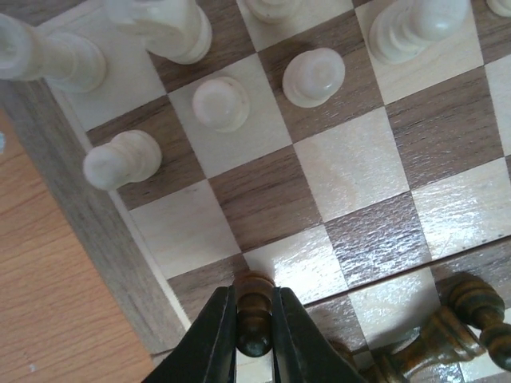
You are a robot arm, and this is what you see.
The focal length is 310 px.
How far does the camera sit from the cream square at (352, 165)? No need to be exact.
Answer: Approximately 10 cm.
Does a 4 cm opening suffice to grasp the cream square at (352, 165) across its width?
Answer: yes
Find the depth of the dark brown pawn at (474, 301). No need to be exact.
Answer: Maybe 10 cm.
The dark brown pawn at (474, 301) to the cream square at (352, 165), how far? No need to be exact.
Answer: Just about 6 cm.
